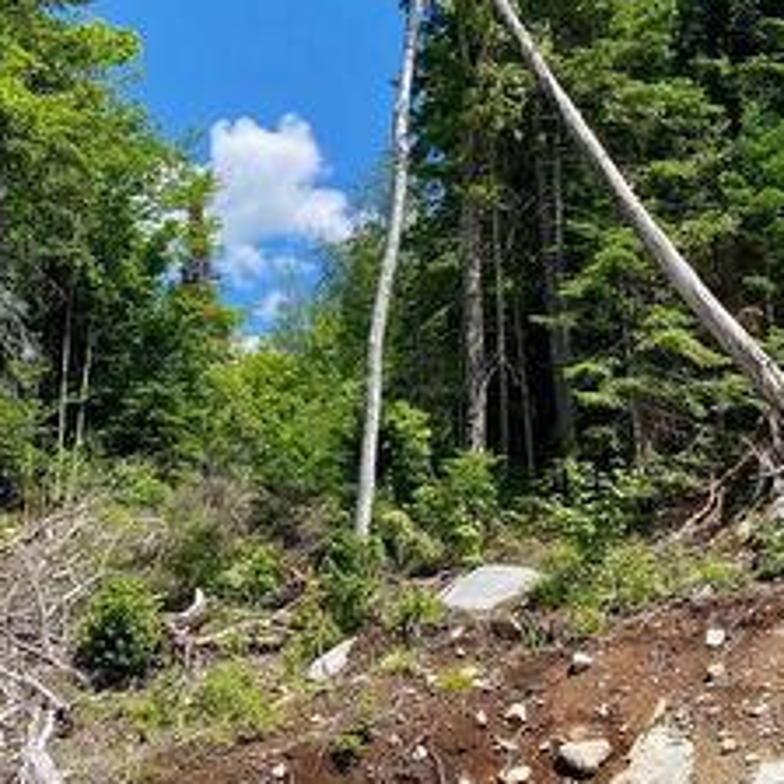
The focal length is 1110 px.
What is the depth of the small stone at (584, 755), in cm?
586.7
